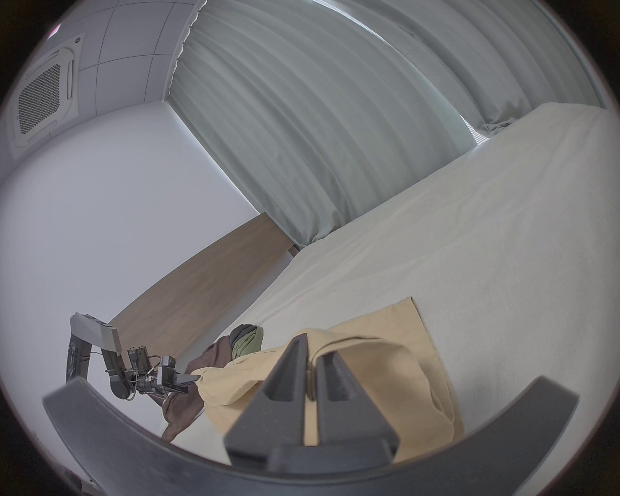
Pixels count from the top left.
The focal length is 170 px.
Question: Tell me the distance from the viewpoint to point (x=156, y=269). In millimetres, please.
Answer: 822 mm

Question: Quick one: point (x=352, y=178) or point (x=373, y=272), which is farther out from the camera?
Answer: point (x=352, y=178)

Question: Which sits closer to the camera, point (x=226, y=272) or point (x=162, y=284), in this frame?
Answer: point (x=162, y=284)

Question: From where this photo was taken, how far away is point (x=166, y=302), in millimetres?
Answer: 744 mm

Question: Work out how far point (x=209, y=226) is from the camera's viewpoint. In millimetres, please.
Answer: 1153 mm

